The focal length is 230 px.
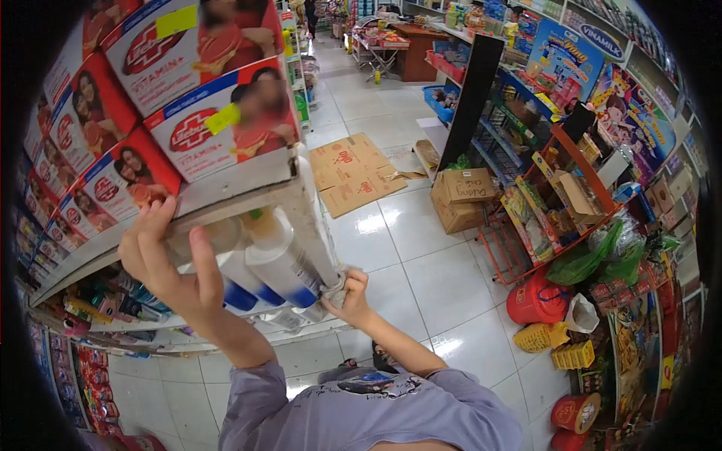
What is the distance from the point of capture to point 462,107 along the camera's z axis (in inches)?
40.61

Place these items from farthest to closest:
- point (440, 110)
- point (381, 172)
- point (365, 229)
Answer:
point (381, 172) > point (365, 229) > point (440, 110)

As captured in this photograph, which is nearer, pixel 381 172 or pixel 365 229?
pixel 365 229

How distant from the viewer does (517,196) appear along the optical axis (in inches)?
41.54

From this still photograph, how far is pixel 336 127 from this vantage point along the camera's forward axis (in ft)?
6.594

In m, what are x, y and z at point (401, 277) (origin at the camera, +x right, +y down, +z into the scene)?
(0.223, 0.289, 1.359)

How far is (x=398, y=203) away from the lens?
1.628 m

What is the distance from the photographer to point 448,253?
1.439 metres

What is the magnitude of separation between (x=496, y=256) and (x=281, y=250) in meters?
1.526

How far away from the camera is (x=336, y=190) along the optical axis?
5.419ft

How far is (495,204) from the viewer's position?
139.8cm

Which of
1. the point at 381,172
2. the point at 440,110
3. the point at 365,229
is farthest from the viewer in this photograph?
the point at 381,172

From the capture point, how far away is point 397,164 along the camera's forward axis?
5.783 feet

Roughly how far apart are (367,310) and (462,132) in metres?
1.230

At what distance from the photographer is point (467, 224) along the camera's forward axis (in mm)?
1420

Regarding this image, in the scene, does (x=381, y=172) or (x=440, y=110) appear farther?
(x=381, y=172)

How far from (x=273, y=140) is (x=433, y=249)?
1.411 metres

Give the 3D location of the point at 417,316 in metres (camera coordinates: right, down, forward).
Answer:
(0.306, 0.506, 1.237)

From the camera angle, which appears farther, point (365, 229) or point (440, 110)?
point (365, 229)

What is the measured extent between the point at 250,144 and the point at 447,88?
1.670 meters

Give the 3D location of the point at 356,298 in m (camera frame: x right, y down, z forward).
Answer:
(-0.011, 0.103, 0.334)

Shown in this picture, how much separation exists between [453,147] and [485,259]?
0.759m

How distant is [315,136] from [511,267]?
6.325 ft
